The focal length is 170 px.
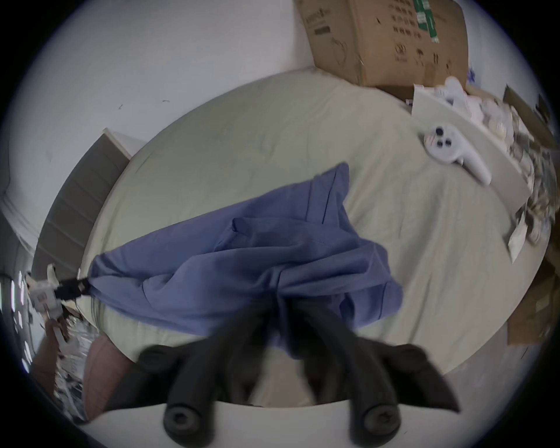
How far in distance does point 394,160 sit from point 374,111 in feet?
0.535

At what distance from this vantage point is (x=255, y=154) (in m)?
0.258

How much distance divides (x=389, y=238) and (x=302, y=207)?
0.096m

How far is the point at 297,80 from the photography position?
483 millimetres

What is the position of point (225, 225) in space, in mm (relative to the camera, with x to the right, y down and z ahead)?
(-67, 1, 194)

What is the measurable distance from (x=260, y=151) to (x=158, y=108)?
110.8 cm

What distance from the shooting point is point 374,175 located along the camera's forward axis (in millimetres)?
175

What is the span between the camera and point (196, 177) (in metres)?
0.281

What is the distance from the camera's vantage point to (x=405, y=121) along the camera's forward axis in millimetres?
214

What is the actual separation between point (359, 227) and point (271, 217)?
0.094 metres

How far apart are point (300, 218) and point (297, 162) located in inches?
3.67

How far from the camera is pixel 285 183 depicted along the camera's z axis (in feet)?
0.675

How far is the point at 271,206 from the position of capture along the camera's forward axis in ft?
0.625

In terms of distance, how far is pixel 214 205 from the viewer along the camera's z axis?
0.224m

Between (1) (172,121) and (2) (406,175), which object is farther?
(1) (172,121)

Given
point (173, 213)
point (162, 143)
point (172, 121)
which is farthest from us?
point (172, 121)

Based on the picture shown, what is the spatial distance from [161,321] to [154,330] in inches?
1.30

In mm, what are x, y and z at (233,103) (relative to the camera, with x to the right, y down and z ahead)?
(-174, -455, 500)

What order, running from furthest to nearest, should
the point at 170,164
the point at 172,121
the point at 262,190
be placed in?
the point at 172,121 > the point at 170,164 > the point at 262,190

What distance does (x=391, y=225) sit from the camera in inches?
5.54

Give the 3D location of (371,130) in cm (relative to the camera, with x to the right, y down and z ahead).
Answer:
(15.1, -15.5, 21.8)

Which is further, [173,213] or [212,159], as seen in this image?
[212,159]

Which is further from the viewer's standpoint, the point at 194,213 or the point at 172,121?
the point at 172,121
